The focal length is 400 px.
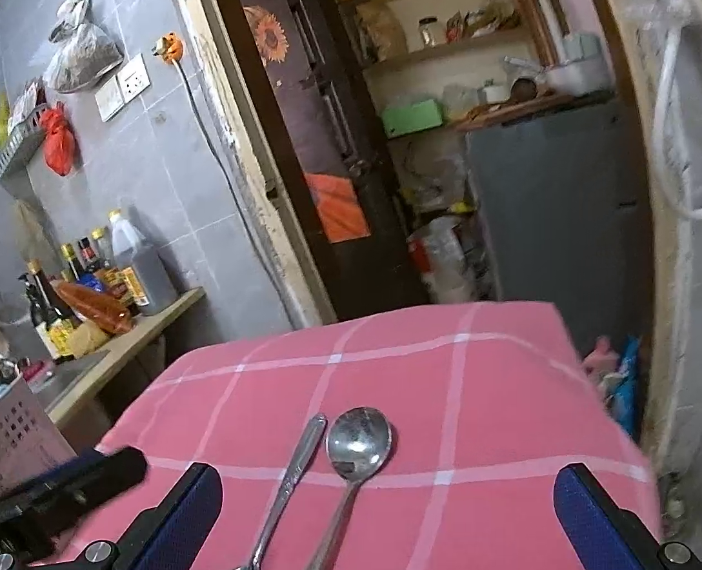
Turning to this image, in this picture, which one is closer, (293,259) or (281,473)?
(281,473)

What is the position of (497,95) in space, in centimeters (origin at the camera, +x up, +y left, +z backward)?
(86.1, -61.3, -153.1)

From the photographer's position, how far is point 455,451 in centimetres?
18.7

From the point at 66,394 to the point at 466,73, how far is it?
75.37 inches

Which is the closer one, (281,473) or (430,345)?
(281,473)

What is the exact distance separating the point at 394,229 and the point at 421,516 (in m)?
1.407

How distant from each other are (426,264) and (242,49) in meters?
1.110

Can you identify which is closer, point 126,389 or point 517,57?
point 126,389

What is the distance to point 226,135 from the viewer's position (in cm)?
69.1

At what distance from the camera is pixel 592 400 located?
188mm

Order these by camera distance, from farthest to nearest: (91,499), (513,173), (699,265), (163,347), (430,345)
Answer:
(513,173)
(163,347)
(699,265)
(430,345)
(91,499)

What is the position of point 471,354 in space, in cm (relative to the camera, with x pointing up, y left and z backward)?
(-4.3, -7.7, -24.4)

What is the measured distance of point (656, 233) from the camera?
1.788ft

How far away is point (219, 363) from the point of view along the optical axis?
0.387 metres

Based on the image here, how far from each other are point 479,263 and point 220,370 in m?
1.388

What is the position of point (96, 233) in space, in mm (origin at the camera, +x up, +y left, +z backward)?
(156, 631, -841)

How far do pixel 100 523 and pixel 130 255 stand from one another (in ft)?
2.090

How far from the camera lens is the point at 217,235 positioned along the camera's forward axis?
0.780 m

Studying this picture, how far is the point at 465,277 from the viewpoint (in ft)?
5.177

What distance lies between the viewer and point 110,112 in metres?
0.715

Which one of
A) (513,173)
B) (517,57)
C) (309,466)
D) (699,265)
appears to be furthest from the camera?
(517,57)

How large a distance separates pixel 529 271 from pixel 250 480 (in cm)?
92.1

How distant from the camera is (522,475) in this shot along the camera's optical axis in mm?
156
